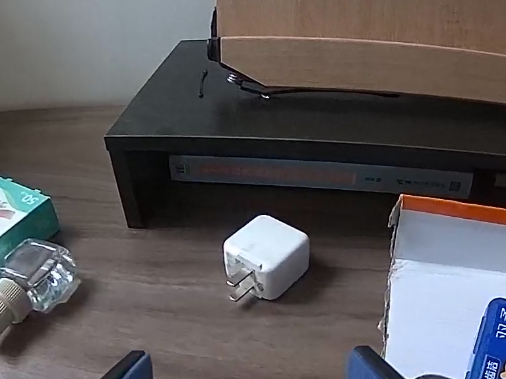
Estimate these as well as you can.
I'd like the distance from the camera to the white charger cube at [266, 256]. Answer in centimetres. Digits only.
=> 28.3
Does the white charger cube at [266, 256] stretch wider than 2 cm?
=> Yes
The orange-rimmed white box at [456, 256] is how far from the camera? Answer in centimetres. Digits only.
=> 29.6
